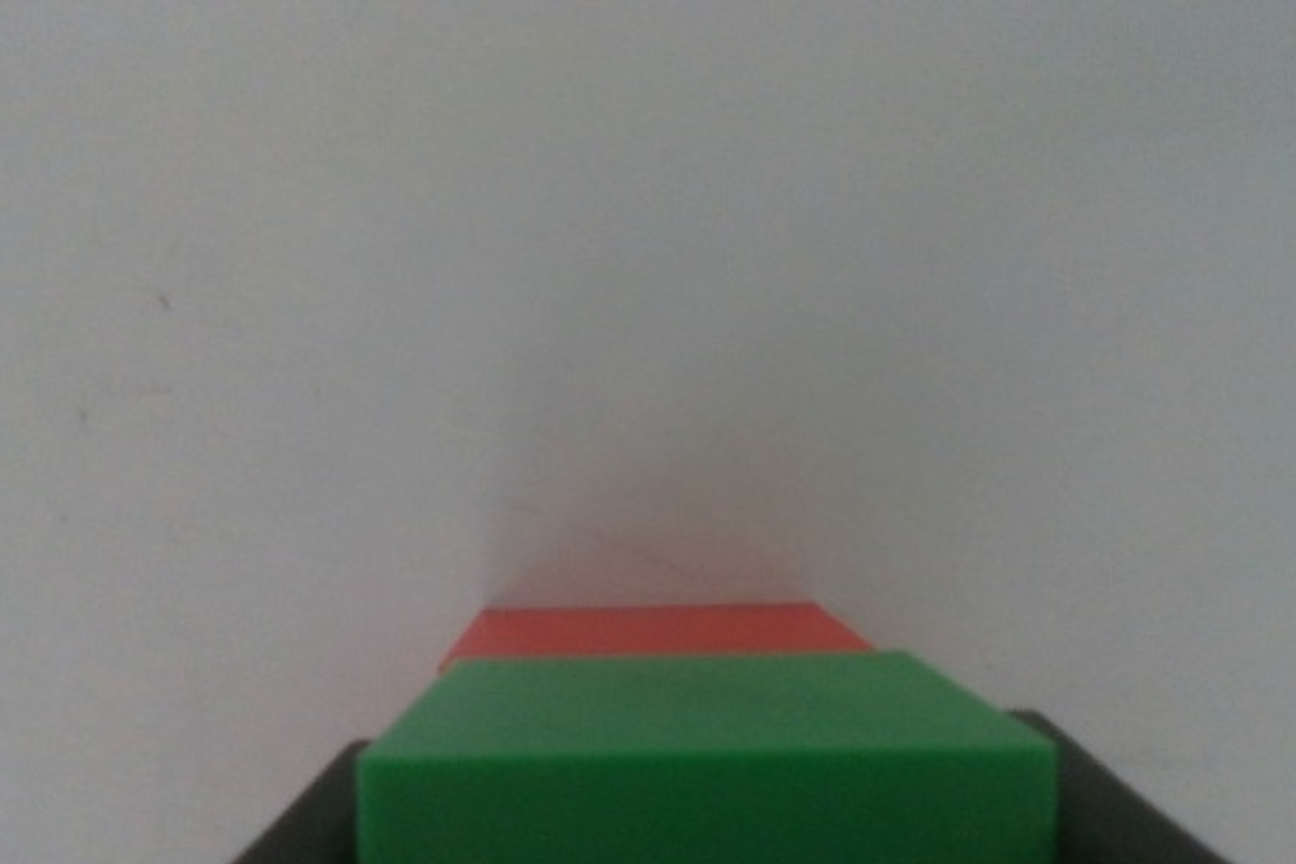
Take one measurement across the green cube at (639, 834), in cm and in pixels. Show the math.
Physical size ≈ 5.1 cm
Opposite edges: (360, 834), (1051, 834)
Size in the image = 1051 - 360 = 691 px
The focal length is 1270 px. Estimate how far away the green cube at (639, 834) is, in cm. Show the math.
Depth = focal length × physical size / size in the image = 1270 × 5.1 / 691 = 9.4 cm
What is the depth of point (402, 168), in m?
0.179
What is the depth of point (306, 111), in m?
0.178
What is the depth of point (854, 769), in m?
0.101
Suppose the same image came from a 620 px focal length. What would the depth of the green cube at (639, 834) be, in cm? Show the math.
Depth = focal length × physical size / size in the image = 620 × 5.1 / 691 = 4.6 cm
